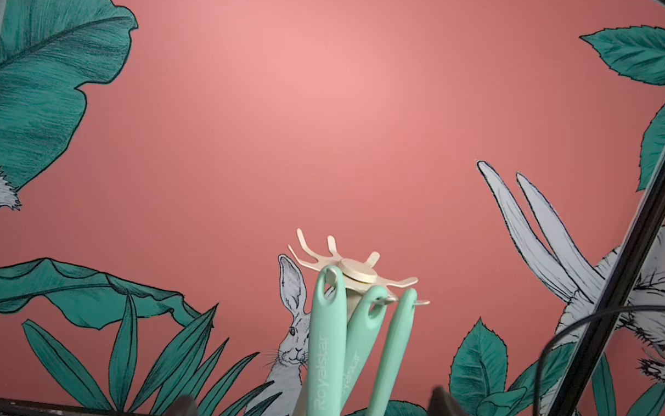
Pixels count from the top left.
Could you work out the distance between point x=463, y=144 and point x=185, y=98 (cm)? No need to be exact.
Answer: My estimate is 49 centimetres.
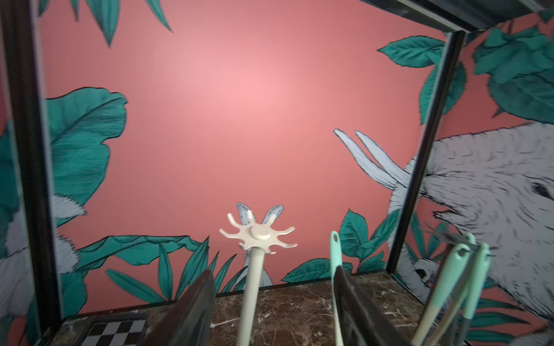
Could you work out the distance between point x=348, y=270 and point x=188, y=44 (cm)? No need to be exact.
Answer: My estimate is 97 centimetres.
